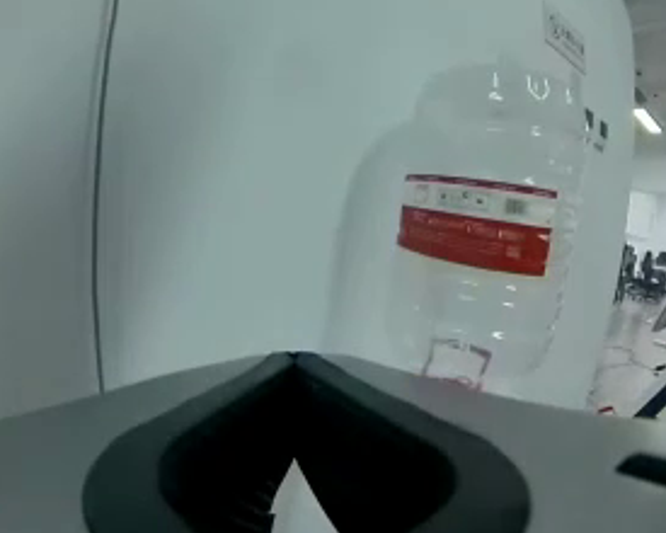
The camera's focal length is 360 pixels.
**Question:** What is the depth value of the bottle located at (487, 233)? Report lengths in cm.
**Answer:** 41.1cm

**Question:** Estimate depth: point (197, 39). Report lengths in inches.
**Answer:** 14.8in

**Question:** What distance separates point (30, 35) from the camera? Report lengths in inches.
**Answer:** 10.8in

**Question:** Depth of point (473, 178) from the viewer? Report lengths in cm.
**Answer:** 42.0cm

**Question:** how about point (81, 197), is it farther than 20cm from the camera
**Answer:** yes

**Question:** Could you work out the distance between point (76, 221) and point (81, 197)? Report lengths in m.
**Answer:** 0.029m

